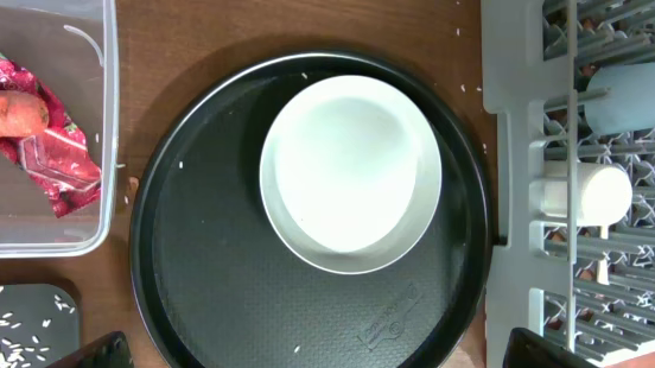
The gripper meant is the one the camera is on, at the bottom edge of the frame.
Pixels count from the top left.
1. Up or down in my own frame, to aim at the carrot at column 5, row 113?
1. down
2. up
2.
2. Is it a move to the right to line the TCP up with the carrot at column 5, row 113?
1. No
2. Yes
1.
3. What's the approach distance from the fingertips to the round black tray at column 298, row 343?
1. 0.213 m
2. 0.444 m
1.
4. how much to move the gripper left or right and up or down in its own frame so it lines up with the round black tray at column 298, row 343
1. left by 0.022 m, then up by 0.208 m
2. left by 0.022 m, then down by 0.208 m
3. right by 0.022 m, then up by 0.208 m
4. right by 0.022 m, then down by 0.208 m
2.
